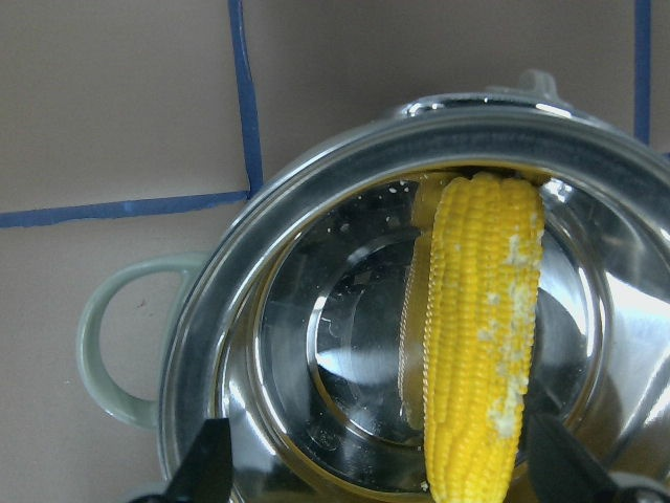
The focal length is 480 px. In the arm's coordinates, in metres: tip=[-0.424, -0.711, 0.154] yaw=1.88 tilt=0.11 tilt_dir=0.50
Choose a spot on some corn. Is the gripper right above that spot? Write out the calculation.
Corn: at (489, 219)
Going straight down, the gripper lands at: (354, 308)
Error right in the picture ≈ 0.053 m
Error up in the picture ≈ 0.061 m
Picture right, in the arm's axes = (cos(yaw), sin(yaw)) = (cos(1.88), sin(1.88)) = (-0.304, 0.953)
Picture up, in the arm's axes = (-sin(yaw), cos(yaw)) = (-0.953, -0.304)
Move = error right × picture right + error up × picture up = 0.053 × (-0.304, 0.953) + 0.061 × (-0.953, -0.304) = (-0.074, 0.032) m
New position = tip + move = (-0.424, -0.711) + (-0.074, 0.032) = (-0.498, -0.679) m
Distance to move = √((-0.074)² + 0.032²) = 0.081 m
Lined up (within 0.02 m)? 0.081 ≥ 0.02, so no
